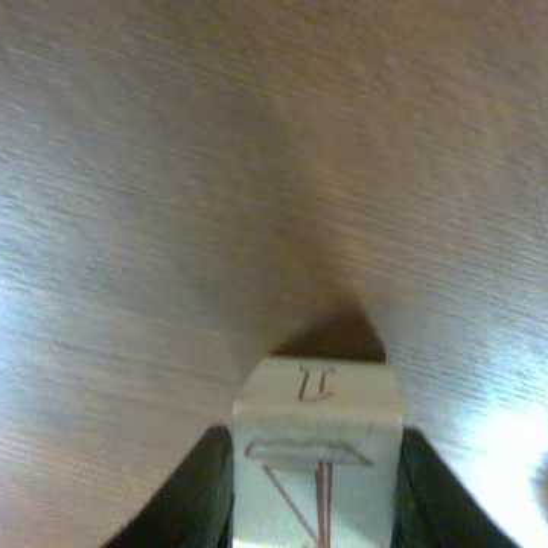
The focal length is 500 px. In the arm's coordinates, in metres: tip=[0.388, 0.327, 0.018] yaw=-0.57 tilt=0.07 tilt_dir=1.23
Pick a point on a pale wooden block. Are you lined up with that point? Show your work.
Pale wooden block: pixel (317, 399)
Going straight down, the gripper lands at: (311, 453)
Error right in the picture ≈ 0.001 m
Error up in the picture ≈ 0.014 m
Picture right, in the arm's axes = (cos(yaw), sin(yaw)) = (cos(-0.57), sin(-0.57)) = (0.842, -0.540)
Picture up, in the arm's axes = (-sin(yaw), cos(yaw)) = (0.540, 0.842)
Move = error right · picture right + error up · picture up = 0.001 · (0.842, -0.540) + 0.014 · (0.540, 0.842) = (0.008, 0.011) m
Goal = tip + move = (0.388, 0.327) + (0.008, 0.011) = (0.396, 0.338) m
Length of the move = √(0.008² + 0.011²) = 0.014 m
Lined up (within 0.02 m)? 0.014 < 0.02, so yes
